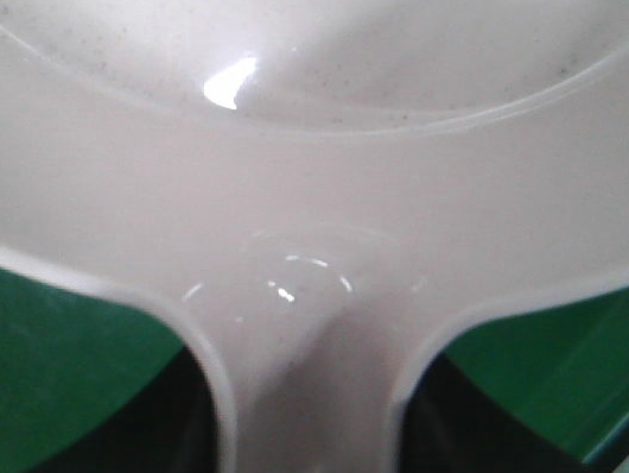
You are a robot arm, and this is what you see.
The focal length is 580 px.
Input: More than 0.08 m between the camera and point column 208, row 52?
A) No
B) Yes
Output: B
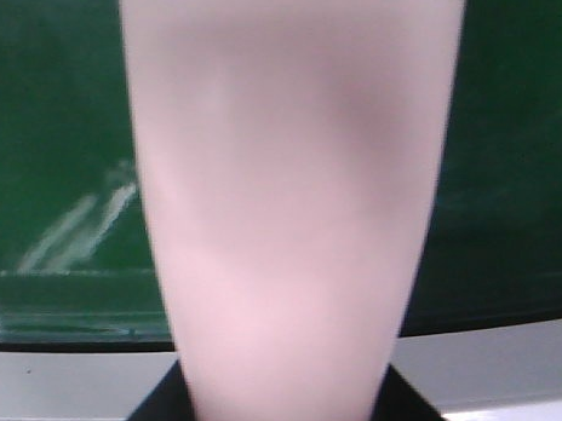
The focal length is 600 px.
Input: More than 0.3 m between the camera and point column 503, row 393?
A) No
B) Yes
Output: A
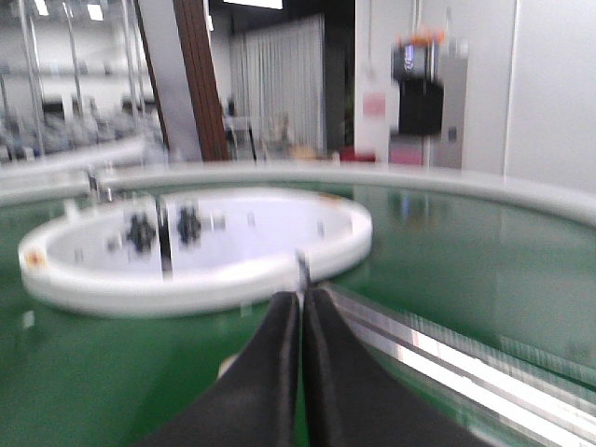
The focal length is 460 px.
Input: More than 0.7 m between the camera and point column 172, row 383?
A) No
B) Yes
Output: A
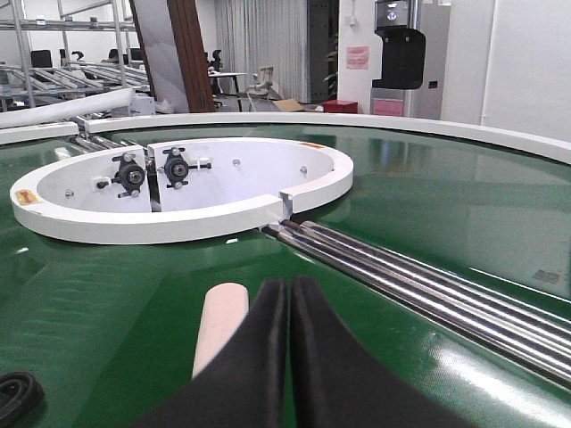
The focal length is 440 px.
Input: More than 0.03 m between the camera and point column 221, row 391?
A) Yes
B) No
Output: A
